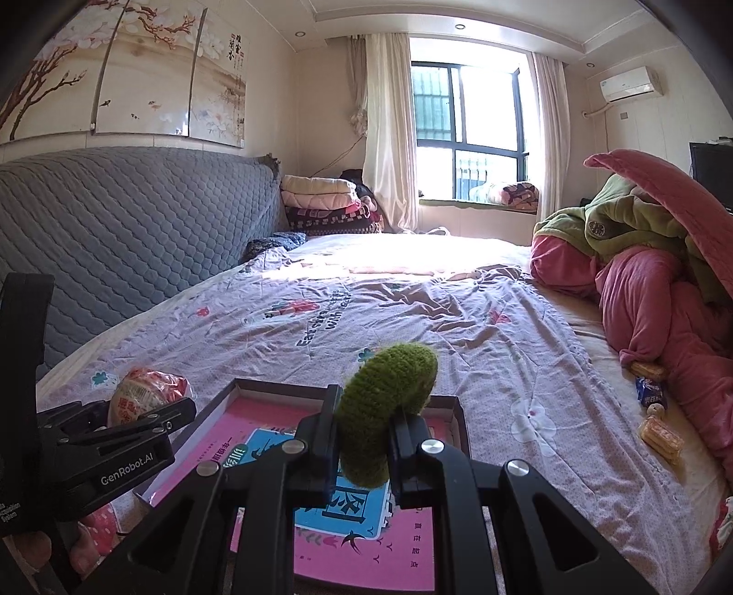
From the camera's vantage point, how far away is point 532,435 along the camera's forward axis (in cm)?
26.0

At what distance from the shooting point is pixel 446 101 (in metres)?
2.607

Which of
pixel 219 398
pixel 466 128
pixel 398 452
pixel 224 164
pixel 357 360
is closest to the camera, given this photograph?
pixel 398 452

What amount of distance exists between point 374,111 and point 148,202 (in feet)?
7.457

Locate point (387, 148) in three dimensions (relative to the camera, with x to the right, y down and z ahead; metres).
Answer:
(0.222, -1.591, 2.240)

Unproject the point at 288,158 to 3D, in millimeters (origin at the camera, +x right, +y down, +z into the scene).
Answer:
(-687, -1492, 2210)

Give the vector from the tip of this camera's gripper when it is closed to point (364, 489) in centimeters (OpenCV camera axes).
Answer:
(0.0, 12.3, 10.2)

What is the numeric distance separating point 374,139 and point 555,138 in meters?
1.871

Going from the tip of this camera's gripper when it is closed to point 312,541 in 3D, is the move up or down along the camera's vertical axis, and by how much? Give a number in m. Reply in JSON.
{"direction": "down", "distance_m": 0.147}

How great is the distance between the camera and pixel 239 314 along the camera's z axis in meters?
0.605

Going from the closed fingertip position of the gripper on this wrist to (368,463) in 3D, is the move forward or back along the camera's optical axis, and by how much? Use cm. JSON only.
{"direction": "back", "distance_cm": 3.5}

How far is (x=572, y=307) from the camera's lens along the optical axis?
23.86 inches

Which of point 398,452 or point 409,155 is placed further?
point 409,155

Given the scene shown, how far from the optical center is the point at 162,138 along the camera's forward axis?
2.785 ft

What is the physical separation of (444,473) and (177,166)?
49.67 inches

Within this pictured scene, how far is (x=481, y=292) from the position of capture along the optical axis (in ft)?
2.263

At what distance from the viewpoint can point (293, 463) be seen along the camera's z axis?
70 millimetres

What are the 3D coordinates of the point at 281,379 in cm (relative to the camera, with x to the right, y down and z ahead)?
(-12.6, 9.0, 41.2)

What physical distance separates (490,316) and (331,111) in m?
2.759

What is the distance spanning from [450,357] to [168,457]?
419 millimetres

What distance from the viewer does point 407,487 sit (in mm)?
65

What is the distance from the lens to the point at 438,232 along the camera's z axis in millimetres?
2350

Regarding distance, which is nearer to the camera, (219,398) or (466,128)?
(219,398)

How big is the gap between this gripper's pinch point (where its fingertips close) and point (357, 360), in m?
0.325

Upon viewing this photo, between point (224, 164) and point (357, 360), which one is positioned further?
point (224, 164)

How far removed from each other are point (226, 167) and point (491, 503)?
1564 millimetres

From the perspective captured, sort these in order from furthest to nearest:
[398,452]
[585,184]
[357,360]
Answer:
1. [585,184]
2. [357,360]
3. [398,452]
